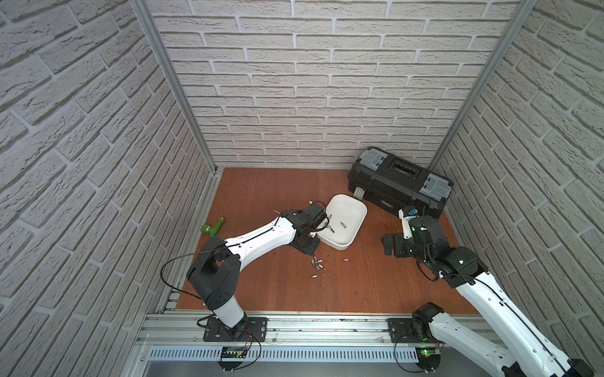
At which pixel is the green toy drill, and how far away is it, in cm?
(214, 232), 97.2 cm
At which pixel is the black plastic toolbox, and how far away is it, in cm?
(427, 193), 90.1 cm
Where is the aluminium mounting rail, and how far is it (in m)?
(283, 329), 0.766 m
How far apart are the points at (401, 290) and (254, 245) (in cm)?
62.0
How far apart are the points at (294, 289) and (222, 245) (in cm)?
45.7
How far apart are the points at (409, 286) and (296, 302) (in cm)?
42.1
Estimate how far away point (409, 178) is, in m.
0.959
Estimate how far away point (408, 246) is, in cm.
63.3
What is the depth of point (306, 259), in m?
0.909
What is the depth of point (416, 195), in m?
0.900
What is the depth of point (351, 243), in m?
0.893
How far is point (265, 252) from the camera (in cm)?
53.9
